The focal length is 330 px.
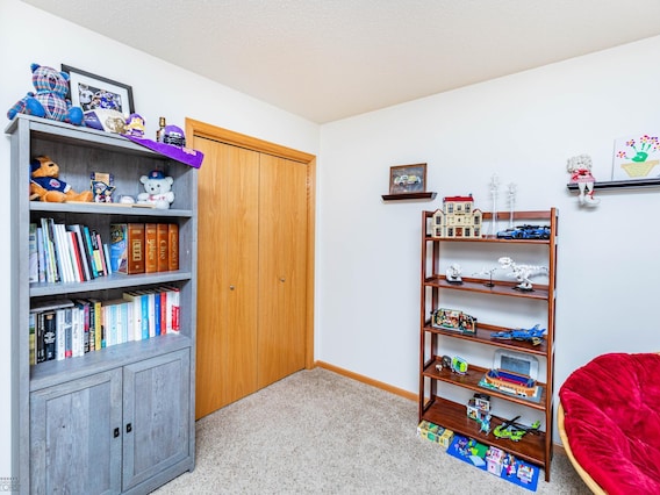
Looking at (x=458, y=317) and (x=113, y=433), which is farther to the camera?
(x=458, y=317)

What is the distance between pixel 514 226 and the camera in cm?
223

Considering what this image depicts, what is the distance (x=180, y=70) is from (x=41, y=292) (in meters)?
1.58

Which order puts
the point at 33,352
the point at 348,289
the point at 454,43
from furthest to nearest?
the point at 348,289, the point at 454,43, the point at 33,352

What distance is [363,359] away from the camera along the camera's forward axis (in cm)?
302

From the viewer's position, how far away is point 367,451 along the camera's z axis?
2.09 m

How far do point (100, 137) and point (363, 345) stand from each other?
2.46 m

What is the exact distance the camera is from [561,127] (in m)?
2.07

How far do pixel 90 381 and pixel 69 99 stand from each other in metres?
1.38

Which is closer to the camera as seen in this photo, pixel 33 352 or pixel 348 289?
pixel 33 352

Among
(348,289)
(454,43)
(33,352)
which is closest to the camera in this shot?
(33,352)

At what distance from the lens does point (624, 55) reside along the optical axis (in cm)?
189

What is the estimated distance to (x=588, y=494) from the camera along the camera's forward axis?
1782 mm

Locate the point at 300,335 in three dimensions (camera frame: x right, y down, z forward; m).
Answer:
(-0.29, 0.85, 3.22)

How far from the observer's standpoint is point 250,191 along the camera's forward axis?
2.68 metres

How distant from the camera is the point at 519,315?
7.33ft

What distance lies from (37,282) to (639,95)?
3174mm

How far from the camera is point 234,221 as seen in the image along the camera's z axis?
2565 millimetres

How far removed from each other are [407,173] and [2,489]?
9.75ft

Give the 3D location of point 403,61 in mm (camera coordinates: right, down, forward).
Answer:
(449, -1138, 2040)

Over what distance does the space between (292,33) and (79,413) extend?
82.1 inches

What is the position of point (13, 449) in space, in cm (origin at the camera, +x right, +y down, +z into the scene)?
(-146, 93, 150)
